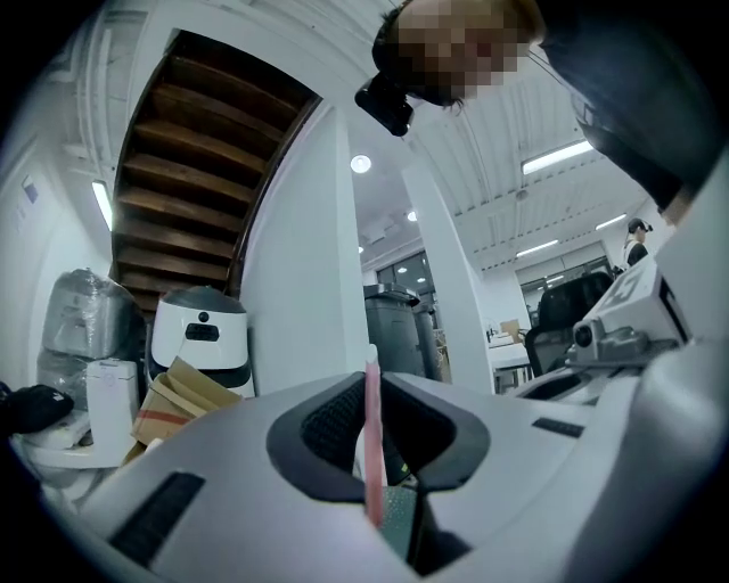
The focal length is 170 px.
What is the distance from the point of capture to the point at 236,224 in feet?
4.320

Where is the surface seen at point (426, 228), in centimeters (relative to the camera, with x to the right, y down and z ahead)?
(46.7, -47.5, 125.3)

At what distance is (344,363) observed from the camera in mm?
409

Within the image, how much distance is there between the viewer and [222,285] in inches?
60.36

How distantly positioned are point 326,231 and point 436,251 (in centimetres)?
87.1

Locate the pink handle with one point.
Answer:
(371, 434)

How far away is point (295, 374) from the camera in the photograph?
1.862 feet

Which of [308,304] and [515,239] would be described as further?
[515,239]

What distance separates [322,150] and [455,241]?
1.024 metres

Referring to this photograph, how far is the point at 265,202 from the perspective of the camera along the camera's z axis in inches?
50.11

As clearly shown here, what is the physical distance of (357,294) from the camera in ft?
1.661

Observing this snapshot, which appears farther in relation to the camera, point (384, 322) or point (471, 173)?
point (471, 173)

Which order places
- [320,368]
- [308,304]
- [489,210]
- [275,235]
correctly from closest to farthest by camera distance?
[320,368], [308,304], [275,235], [489,210]

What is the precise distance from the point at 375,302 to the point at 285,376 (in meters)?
0.498

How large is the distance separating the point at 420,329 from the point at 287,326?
3.066ft

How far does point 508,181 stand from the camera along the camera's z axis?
5.471 feet

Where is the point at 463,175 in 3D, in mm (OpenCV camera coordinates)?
(1194, -1406, 1732)

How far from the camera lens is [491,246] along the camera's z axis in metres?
3.223
